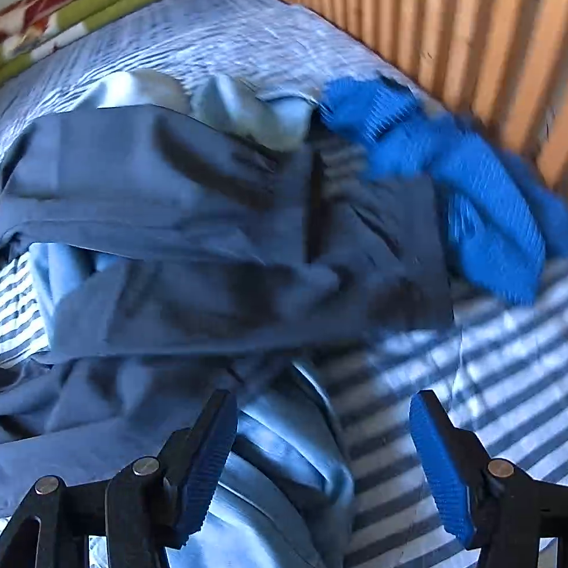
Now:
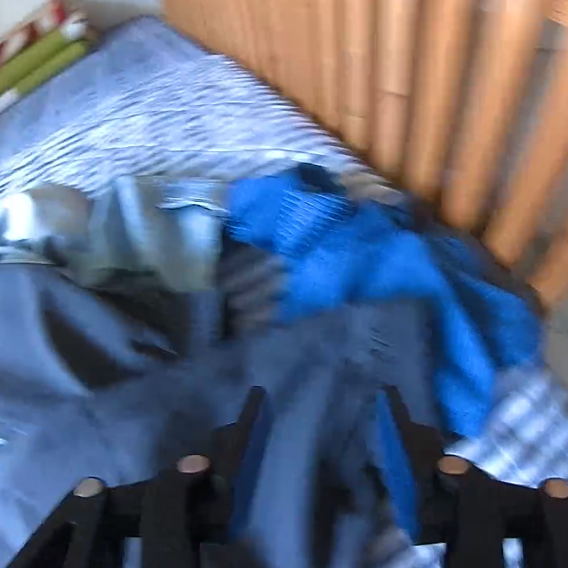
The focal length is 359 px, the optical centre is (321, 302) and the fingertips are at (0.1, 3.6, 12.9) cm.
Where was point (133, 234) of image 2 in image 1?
[233, 113]
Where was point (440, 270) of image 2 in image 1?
[502, 165]
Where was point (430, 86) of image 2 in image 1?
[498, 37]
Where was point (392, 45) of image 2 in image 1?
[467, 3]
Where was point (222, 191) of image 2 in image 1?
[315, 91]
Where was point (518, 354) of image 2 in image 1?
[564, 246]
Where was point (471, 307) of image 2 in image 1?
[528, 199]
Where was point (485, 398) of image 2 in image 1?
[536, 271]
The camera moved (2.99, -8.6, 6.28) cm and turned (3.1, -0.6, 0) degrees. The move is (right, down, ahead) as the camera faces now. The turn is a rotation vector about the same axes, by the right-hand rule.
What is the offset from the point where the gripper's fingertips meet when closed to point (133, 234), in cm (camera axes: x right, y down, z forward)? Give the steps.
In image 1: (233, 113)
Lens distortion: too large to triangulate
Depth by eye ≈ 27.4 cm
Right of the camera ≈ -16.2 cm
Down from the camera ≈ -5.8 cm
Offset = (right, down, depth) - fingertips = (-16.2, -5.8, 27.4) - (0.1, 3.6, 12.9) = (-16.3, -9.4, 14.5) cm
Between the fingers? no
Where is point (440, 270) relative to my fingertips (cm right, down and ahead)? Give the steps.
In image 1: (502, 165)
Lens distortion: too large to triangulate
Depth by eye ≈ 22.6 cm
Right of the camera ≈ 7.8 cm
Down from the camera ≈ -2.1 cm
Offset = (right, down, depth) - fingertips = (7.8, -2.1, 22.6) - (0.1, 3.6, 12.9) = (7.7, -5.7, 9.7) cm
Between the fingers? no
